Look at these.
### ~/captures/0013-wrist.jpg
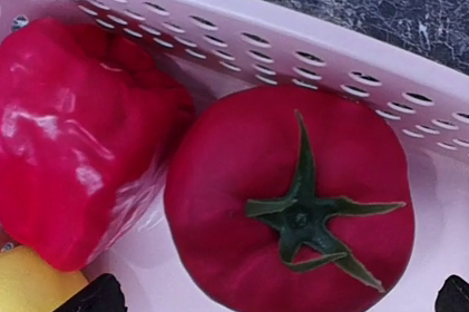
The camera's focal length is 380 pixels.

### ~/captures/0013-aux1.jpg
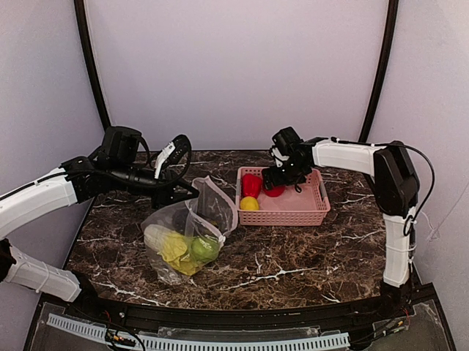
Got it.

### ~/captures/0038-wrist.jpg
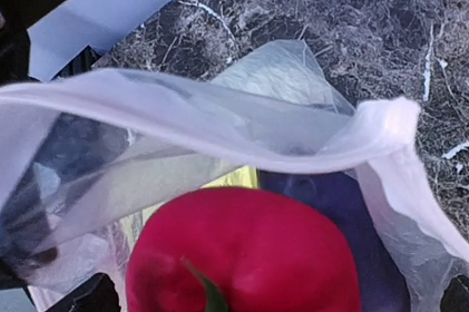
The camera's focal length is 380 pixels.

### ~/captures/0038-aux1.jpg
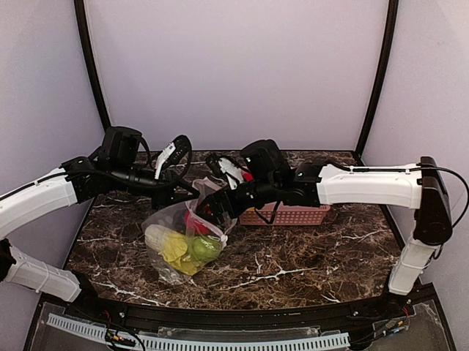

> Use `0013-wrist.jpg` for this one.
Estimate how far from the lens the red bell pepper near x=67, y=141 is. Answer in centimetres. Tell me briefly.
Roughly 10.0 centimetres from the viewpoint.
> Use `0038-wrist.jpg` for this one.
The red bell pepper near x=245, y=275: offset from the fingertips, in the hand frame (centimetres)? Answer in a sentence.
Shift 1.0 centimetres to the left, 0.3 centimetres up and 0.7 centimetres forward.
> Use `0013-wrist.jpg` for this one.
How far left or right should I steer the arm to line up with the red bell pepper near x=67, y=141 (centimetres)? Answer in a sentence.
I'd say 6.2 centimetres to the left.
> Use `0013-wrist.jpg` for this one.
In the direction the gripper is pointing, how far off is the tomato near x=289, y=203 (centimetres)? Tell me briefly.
1.4 centimetres along the approach axis.
